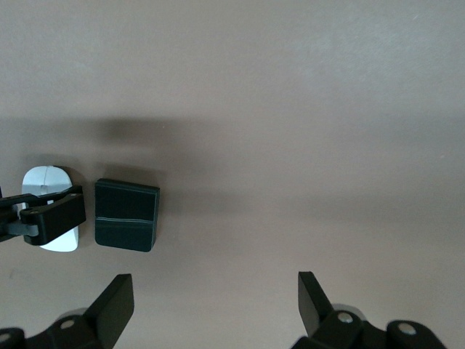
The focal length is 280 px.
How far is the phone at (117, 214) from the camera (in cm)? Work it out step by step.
Real size ~ 7.3 cm
Opposite edges: (95, 212), (157, 218)
Apparent size = sqrt((157 - 95)**2 + (218 - 212)**2) = 62 px
Distance = focal length * real size / apparent size = 280 * 7.3 / 62 = 33.0 cm
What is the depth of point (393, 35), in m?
0.280
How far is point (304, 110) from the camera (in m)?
0.304
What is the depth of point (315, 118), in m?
0.306
